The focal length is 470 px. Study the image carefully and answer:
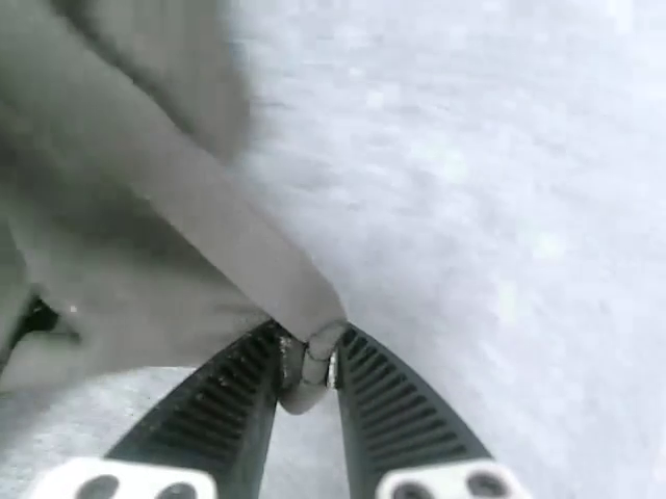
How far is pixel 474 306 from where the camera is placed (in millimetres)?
221

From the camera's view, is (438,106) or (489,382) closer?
(438,106)

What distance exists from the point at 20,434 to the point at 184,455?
0.143m

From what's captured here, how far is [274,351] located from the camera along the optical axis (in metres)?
0.116

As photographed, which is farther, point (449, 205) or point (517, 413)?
point (517, 413)

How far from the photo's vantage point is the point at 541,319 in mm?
233

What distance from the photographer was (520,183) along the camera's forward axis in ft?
0.695

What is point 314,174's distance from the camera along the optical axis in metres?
0.187

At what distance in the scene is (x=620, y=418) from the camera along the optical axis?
263 mm

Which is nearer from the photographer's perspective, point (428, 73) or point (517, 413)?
point (428, 73)

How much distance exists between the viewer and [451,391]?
0.228 metres

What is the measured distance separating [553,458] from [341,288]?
0.161m

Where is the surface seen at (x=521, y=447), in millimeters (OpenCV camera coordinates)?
(94, 105, 249)

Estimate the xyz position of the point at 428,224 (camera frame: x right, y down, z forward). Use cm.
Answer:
(3.7, -1.1, 20.5)

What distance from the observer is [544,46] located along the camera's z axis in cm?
19.8

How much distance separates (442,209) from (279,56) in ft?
0.300

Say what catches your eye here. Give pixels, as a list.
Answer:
- shirt (135, 239)

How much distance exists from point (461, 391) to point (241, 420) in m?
0.162
